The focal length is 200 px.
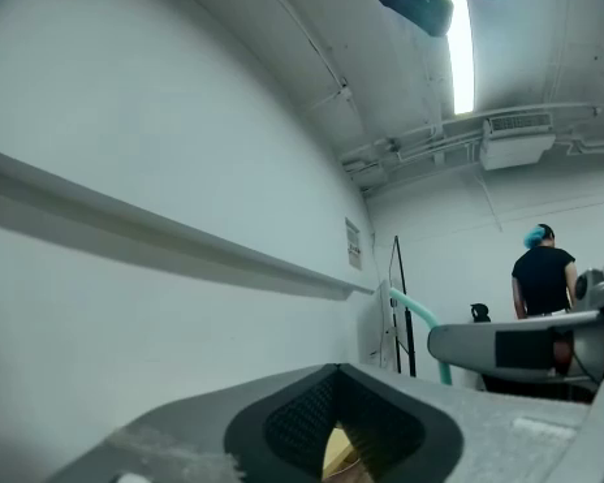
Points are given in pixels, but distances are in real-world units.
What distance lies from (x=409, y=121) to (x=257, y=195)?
7.103 ft

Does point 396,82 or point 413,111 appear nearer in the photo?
point 396,82

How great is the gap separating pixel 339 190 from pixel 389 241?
113.7cm

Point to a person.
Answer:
(544, 279)

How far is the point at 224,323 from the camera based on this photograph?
2.949ft

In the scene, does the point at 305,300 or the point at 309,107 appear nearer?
the point at 305,300

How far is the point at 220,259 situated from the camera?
3.272ft

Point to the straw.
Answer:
(423,311)

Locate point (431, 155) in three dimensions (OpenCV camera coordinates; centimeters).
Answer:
(182.3, -129.6, 238.1)

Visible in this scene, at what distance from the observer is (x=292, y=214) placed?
1342 millimetres

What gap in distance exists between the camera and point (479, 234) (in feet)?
6.390

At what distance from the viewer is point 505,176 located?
189.1 cm

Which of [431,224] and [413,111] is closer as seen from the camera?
[413,111]

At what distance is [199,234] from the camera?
2.680 feet

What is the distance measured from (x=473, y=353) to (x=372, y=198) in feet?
10.899

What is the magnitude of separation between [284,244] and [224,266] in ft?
1.212

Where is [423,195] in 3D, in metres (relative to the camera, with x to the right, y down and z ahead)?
(1.800, -0.724, 2.592)

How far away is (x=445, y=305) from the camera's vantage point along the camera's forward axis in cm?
194.9

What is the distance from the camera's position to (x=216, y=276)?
37.46 inches
